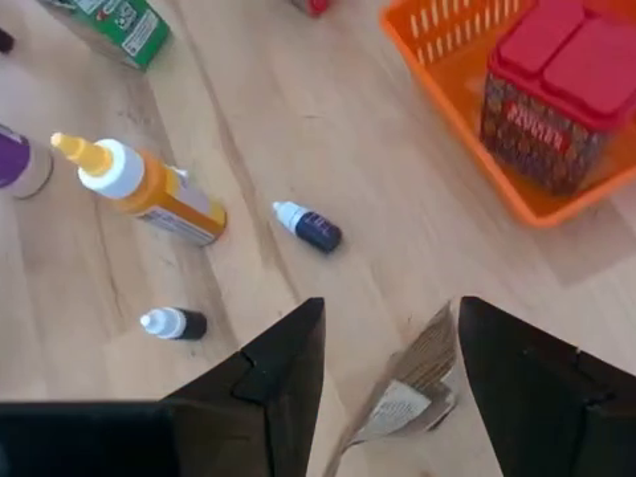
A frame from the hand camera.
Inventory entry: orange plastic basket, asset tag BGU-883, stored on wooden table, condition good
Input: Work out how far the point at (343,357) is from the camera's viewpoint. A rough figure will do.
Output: 25 centimeters
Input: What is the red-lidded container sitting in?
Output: an orange plastic basket
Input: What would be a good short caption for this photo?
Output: Gripper above a tabletop of assorted items
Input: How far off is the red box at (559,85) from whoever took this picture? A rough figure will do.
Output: 17 centimeters
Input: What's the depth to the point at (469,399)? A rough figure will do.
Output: 22 centimeters
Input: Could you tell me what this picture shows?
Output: A black gripper hovers over a pale wooden surface with small dropper-style bottles, a yellow-orange bottle, a crumpled wrapper and an orange basket holding a red-lidded container.
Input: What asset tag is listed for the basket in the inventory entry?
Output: BGU-883
